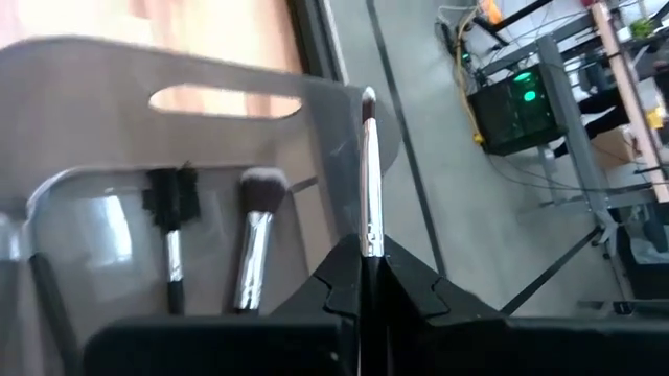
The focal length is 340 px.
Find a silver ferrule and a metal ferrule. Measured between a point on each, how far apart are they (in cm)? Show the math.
Silver ferrule: at (258, 219), depth ≈ 17.1 cm
Metal ferrule: at (172, 239), depth ≈ 15.2 cm
Offset in the image plane ≈ 3.5 cm
Depth offset = 17.1 - 15.2 = 1.9 cm
Straight-line distance = √(offset in the image plane² + depth offset²) = √(3.5² + 1.9²) = 4.0 cm
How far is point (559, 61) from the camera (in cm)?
228.5
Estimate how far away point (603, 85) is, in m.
2.511
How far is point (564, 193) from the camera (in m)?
2.983
